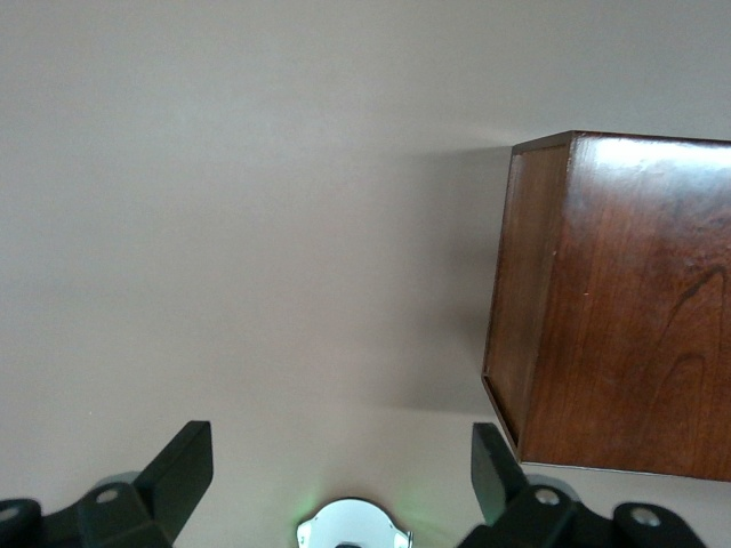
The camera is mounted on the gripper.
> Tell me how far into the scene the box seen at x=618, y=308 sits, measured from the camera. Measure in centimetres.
43.2 cm
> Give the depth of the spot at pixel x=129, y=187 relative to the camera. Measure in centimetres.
64.4 cm
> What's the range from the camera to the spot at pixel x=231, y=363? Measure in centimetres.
69.8 cm
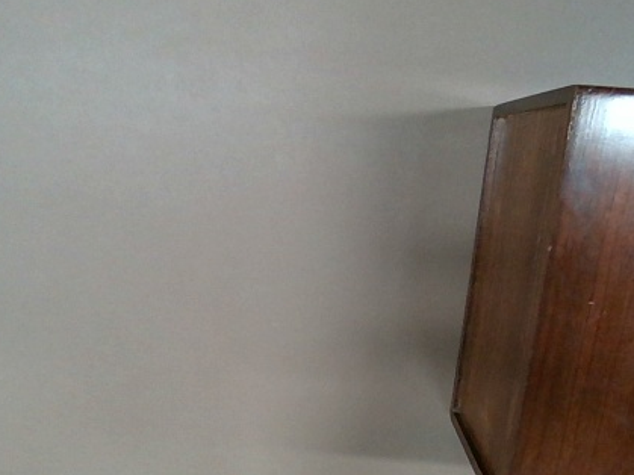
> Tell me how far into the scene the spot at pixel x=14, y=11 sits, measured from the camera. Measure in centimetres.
62.0 cm
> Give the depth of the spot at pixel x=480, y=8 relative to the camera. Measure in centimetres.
60.9 cm
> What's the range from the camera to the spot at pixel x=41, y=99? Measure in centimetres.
63.2 cm
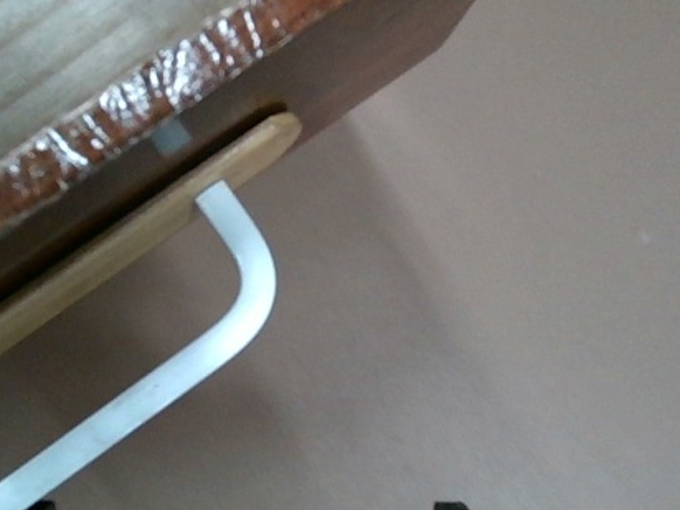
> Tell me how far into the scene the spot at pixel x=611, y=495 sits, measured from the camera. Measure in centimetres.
28.9 cm
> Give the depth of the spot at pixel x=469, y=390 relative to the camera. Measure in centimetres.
28.8 cm
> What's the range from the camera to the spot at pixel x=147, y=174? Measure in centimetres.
11.6 cm
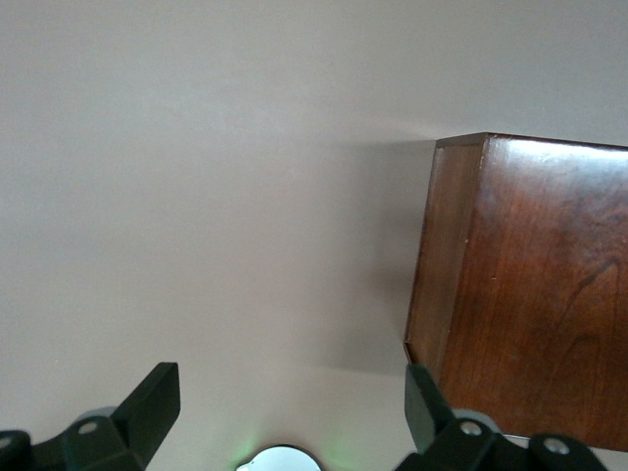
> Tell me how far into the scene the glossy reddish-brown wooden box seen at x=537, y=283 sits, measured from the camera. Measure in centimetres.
41.3 cm
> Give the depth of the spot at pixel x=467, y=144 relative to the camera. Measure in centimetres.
44.4 cm
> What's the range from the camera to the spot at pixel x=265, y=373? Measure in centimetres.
69.3 cm
